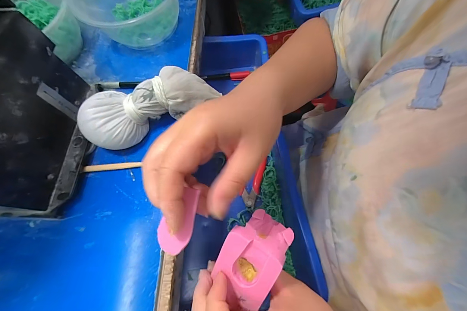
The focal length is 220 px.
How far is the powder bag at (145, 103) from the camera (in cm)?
24.3
